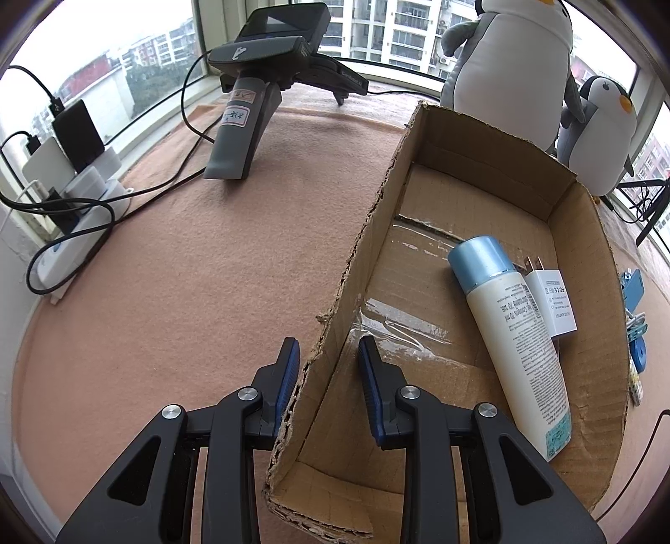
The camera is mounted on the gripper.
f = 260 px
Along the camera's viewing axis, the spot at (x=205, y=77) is 30.0 centimetres out.
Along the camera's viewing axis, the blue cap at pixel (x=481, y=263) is 12.3 centimetres out.
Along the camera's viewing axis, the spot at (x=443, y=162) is 19.3 centimetres out.
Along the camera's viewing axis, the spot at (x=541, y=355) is 9.3 centimetres out.
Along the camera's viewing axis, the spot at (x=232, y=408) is 6.8 centimetres out.
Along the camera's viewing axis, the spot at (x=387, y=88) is 31.6 centimetres out.
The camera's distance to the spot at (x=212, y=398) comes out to 11.5 centimetres.
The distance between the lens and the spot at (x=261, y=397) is 7.6 centimetres.
